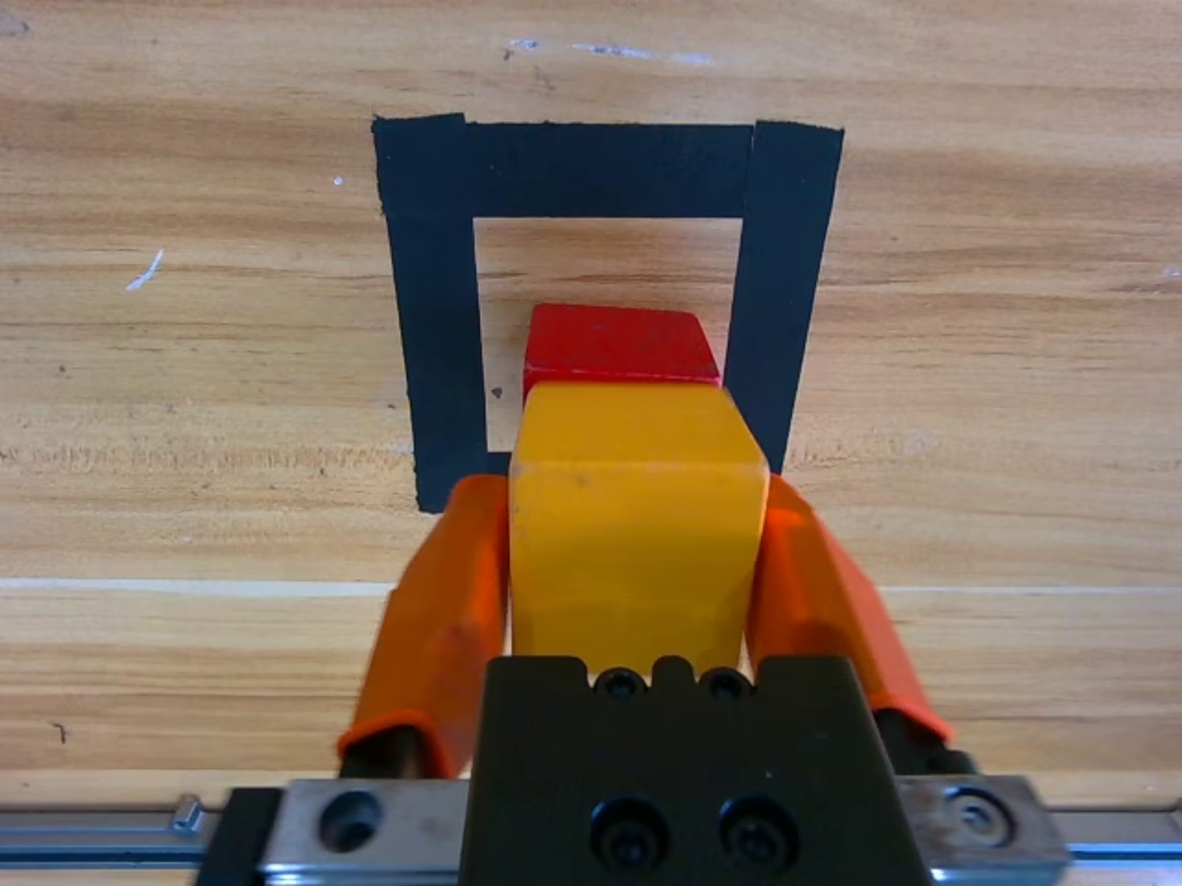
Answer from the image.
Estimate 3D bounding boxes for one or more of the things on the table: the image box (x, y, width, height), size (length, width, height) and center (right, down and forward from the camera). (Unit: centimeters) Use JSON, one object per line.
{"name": "red block", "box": [523, 305, 197, 92], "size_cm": [3.7, 0.4, 4.4], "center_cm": [0.6, -2.4, 15.8]}

